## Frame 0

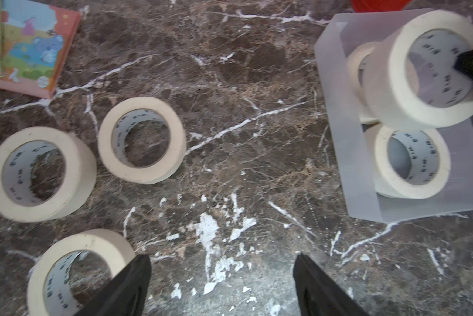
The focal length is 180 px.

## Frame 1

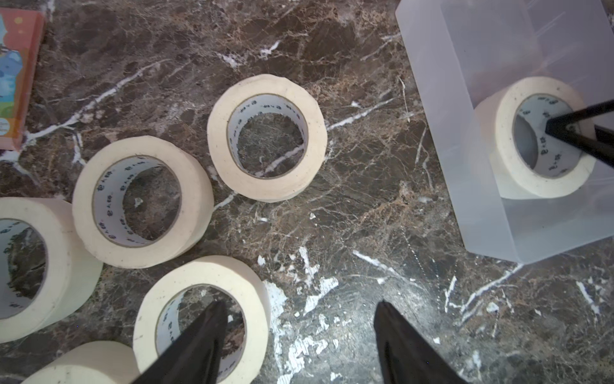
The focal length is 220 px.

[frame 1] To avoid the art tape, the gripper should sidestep right.
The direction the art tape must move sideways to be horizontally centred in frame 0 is right.
